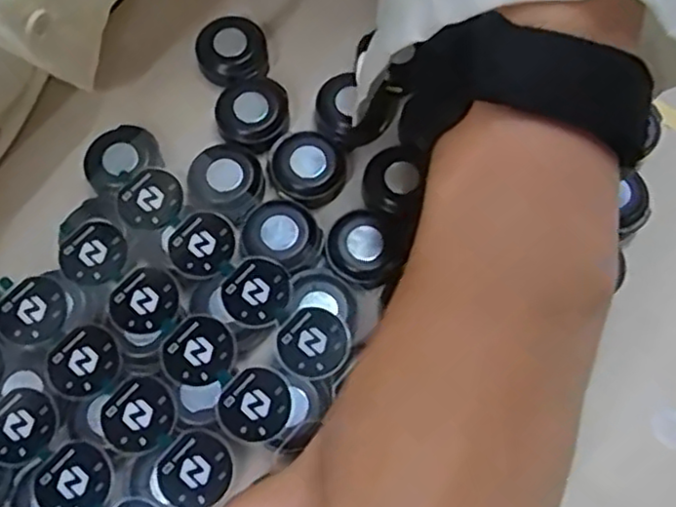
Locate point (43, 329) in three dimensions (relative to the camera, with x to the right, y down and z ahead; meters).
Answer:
(-0.104, 0.027, 0.235)

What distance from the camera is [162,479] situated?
0.22m

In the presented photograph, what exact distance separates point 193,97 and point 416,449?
0.19 m

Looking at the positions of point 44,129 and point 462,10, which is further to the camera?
point 44,129

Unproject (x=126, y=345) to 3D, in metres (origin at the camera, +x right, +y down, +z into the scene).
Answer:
(-0.074, 0.032, 0.234)

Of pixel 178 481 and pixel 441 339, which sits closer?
pixel 441 339

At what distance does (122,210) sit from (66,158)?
40mm

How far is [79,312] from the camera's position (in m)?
0.24

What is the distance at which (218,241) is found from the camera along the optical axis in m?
0.25

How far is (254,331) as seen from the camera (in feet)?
0.78

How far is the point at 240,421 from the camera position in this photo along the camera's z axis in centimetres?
22.7

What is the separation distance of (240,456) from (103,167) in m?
0.12

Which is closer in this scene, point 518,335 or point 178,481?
point 518,335

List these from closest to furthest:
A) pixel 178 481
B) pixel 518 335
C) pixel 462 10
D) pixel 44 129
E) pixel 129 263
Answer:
pixel 518 335 → pixel 462 10 → pixel 178 481 → pixel 129 263 → pixel 44 129

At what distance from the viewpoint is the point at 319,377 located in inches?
9.20

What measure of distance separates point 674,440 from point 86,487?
7.98 inches

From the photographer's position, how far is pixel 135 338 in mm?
235

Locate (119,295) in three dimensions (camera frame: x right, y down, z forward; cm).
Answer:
(-7.8, 1.5, 24.0)

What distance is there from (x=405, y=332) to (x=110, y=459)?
11.9 centimetres

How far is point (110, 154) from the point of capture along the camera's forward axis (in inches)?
10.18

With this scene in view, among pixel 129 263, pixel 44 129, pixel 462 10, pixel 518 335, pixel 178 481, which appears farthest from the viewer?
pixel 44 129

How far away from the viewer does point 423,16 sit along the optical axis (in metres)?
0.19

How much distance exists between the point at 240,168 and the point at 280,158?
0.02 metres
